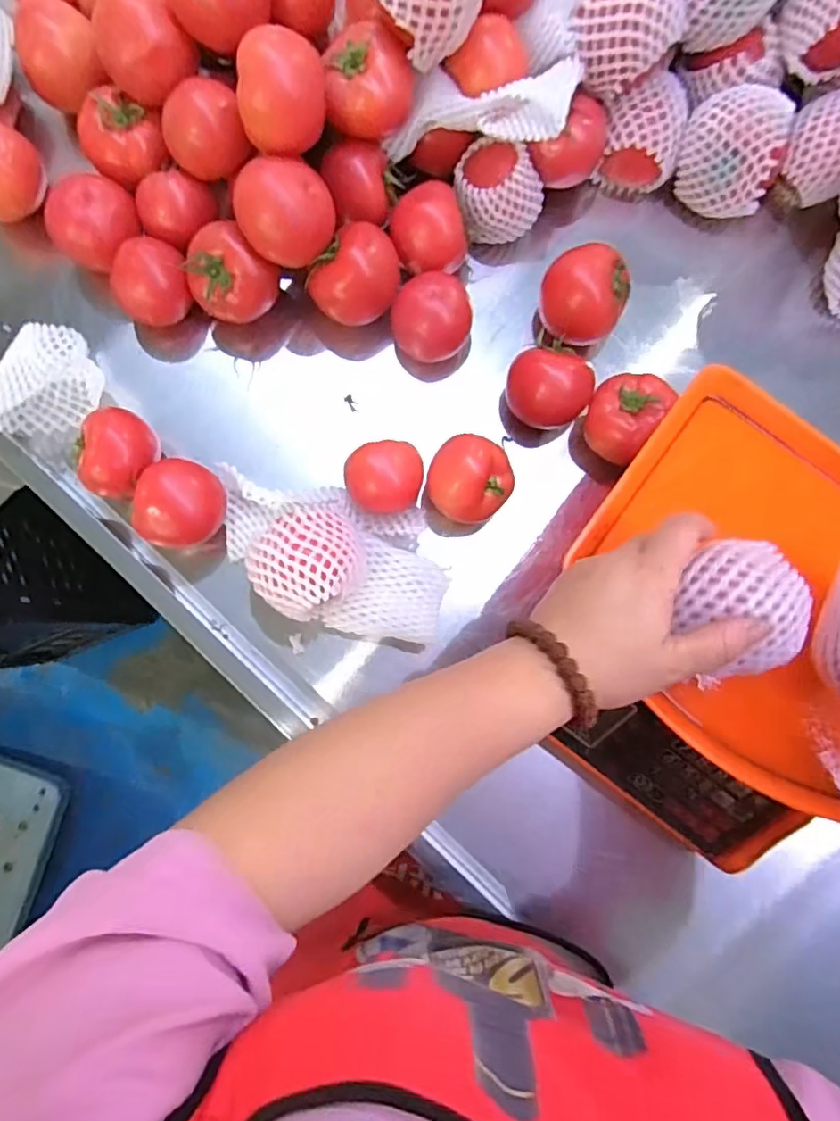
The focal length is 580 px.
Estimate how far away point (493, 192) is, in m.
0.477
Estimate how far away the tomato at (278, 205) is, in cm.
45.1
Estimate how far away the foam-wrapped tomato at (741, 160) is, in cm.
49.7
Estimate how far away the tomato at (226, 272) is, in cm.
48.5
